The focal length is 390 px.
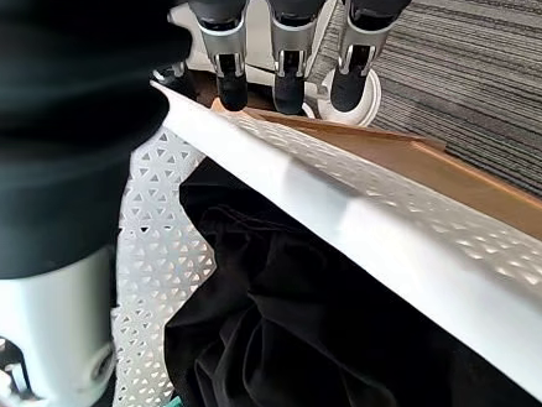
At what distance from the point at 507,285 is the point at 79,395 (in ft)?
0.245

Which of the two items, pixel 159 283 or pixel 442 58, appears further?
pixel 442 58

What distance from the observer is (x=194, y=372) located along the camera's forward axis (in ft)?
0.834

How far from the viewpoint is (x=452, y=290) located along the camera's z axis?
6.5cm

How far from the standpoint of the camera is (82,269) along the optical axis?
62mm

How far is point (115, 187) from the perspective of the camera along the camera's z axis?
0.215 ft

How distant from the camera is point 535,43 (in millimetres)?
528

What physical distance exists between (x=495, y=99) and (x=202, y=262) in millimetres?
497

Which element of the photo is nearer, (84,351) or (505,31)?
(84,351)

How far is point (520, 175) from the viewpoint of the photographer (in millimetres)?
550

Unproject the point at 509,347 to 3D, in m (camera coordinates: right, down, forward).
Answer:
(0.036, 0.022, 0.061)

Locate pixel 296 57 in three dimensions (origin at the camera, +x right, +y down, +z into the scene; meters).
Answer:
(0.010, -0.061, 0.160)

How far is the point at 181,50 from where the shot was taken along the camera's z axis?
0.067 metres

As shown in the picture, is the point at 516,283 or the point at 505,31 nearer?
the point at 516,283

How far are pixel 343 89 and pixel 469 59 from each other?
0.529 m

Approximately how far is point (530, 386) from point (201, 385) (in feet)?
0.724

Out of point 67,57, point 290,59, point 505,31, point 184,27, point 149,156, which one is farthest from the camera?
point 505,31

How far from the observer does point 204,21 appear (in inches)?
4.95

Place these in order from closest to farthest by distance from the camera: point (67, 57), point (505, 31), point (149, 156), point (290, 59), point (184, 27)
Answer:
point (67, 57), point (184, 27), point (290, 59), point (149, 156), point (505, 31)

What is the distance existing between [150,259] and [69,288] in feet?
0.755

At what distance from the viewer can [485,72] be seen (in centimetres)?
57.4

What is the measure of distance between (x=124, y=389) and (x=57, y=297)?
30.9cm

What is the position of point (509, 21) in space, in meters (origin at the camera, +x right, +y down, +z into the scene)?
(0.337, -0.258, 0.550)
